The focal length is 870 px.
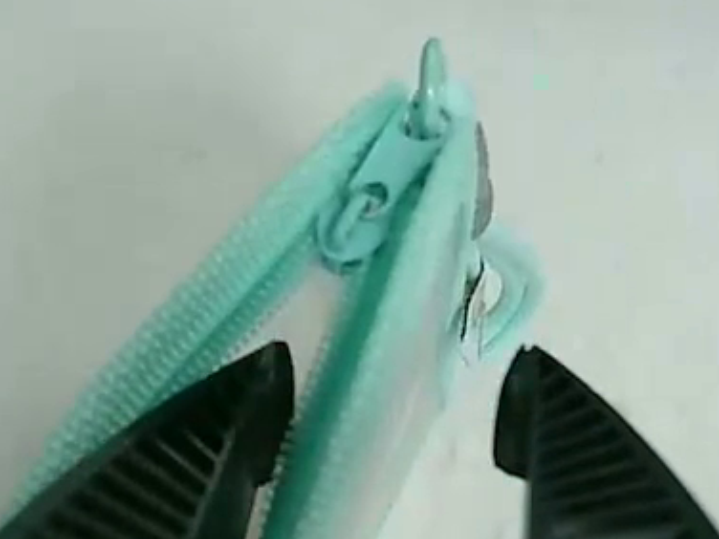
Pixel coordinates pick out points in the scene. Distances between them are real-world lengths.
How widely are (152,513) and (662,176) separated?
27.5 cm

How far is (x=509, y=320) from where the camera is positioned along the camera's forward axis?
315 mm

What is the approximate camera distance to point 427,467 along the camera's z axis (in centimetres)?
30.3

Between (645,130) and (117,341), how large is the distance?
0.696 ft

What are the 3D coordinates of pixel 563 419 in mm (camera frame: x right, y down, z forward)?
(26, 19, 114)

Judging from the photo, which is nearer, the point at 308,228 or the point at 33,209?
the point at 308,228

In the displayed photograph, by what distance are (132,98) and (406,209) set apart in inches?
8.32

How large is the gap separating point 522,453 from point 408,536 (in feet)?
0.629

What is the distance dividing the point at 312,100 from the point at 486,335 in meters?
0.114

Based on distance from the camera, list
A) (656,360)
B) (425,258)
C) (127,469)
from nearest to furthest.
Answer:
(127,469)
(425,258)
(656,360)

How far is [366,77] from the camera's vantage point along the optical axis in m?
0.342

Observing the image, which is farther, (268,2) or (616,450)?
(268,2)

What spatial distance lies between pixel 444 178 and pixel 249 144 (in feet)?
0.604

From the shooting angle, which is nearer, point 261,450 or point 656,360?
point 261,450

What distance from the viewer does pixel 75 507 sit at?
96mm

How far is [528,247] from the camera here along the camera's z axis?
0.323 m

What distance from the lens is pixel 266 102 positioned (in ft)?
1.117

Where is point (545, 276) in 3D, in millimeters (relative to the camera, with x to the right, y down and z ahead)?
(68, 2, 320)

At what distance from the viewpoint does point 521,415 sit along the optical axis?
12.1cm

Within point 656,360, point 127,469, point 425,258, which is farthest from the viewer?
point 656,360

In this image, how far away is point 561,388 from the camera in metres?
0.121

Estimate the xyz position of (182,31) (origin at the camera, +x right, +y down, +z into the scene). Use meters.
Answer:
(-0.073, -0.098, 0.351)

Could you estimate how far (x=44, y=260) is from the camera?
326 millimetres
